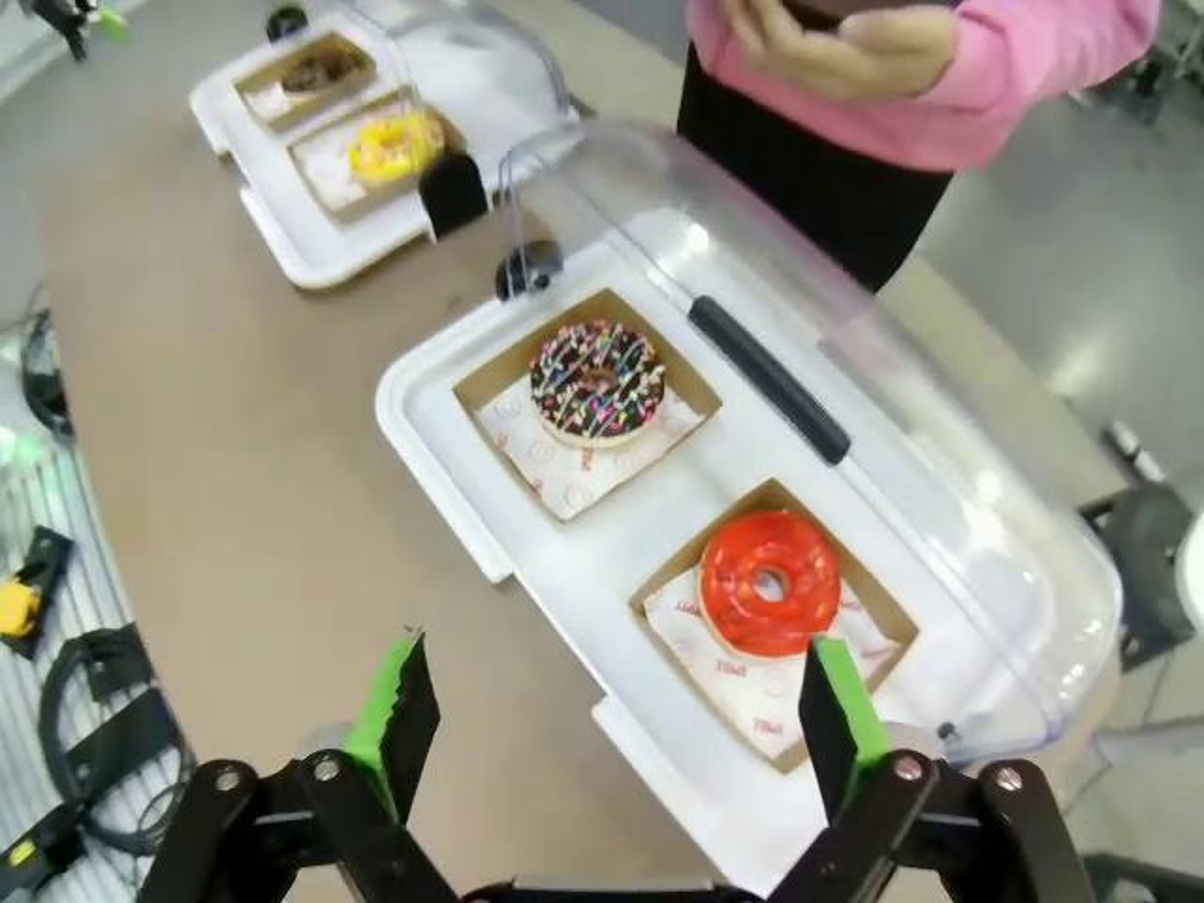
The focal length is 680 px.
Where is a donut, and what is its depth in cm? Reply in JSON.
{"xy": [599, 371], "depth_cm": 46.0}
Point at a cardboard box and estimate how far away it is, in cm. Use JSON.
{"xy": [772, 497], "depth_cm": 43.6}
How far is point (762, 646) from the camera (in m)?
0.395
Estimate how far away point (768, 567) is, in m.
0.412
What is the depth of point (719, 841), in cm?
35.7
